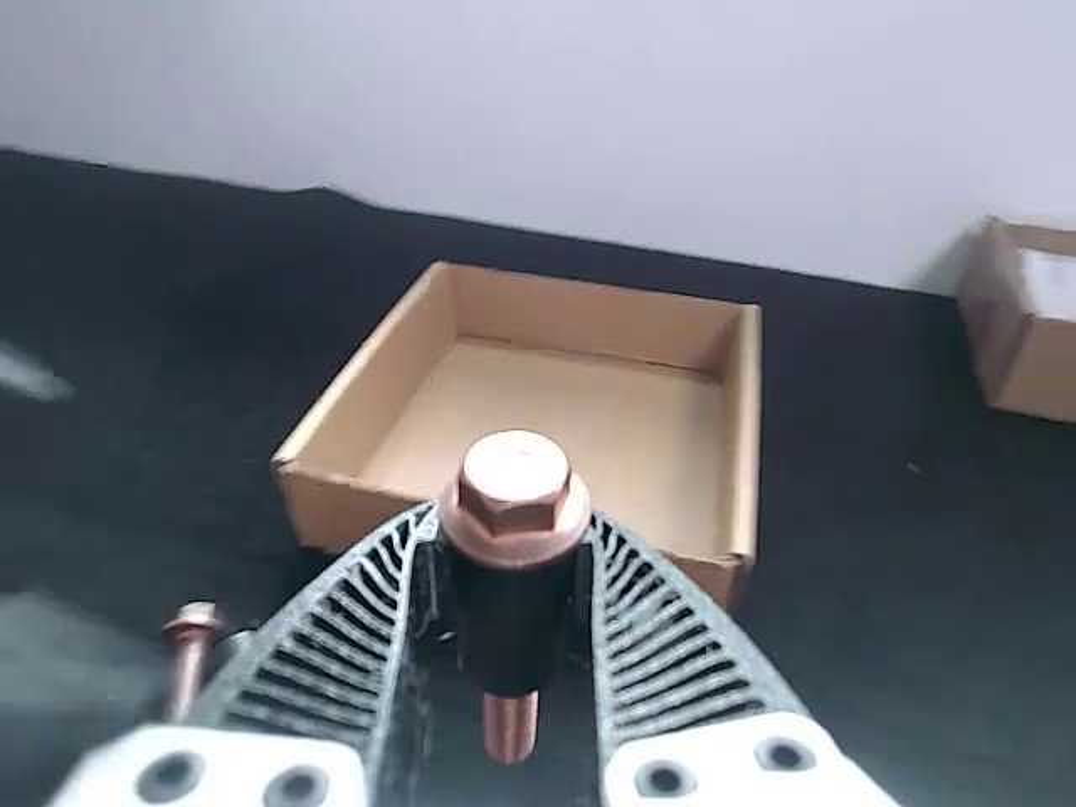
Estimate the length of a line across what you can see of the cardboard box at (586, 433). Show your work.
Actual size ≈ 15.9 cm
Edges: (322, 397), (756, 457)
Size in the image = √((756 - 322)² + (457 - 397)²) = 438 px
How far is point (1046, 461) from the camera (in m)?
0.34
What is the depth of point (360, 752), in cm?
7.9
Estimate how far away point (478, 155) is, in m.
0.48
